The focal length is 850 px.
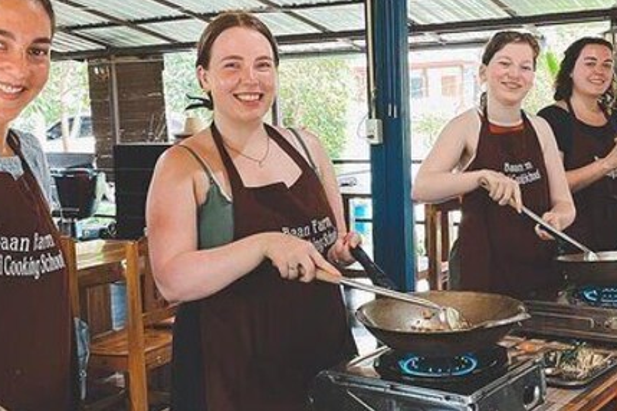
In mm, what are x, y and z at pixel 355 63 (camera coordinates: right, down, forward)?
(547, -1606, 9665)

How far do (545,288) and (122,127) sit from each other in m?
8.01

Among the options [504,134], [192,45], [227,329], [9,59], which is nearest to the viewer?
[9,59]

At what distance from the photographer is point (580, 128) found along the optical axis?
3255mm

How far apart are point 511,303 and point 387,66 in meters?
1.57

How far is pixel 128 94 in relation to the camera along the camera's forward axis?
9.79m

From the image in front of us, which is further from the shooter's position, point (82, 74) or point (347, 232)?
point (82, 74)

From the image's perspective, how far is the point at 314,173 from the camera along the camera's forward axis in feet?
7.01

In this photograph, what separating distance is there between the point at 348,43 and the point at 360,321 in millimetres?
6840

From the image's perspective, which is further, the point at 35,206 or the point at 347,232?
the point at 347,232

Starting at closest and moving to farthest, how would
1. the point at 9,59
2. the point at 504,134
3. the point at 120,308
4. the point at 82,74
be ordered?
the point at 9,59 → the point at 504,134 → the point at 120,308 → the point at 82,74

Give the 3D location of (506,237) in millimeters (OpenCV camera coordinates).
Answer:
(637, 104, 2681)

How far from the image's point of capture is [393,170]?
3129 millimetres

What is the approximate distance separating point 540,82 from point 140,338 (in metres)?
6.07

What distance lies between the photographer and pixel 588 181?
3.11m

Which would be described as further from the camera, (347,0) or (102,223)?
(102,223)

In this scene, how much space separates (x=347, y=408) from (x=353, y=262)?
593mm

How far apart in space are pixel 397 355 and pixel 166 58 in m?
8.40

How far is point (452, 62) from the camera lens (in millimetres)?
9459

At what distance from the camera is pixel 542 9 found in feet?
22.8

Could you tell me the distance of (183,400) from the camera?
2.02 metres

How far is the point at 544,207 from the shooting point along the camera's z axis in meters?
2.75

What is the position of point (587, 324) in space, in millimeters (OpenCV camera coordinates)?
(704, 300, 2089)
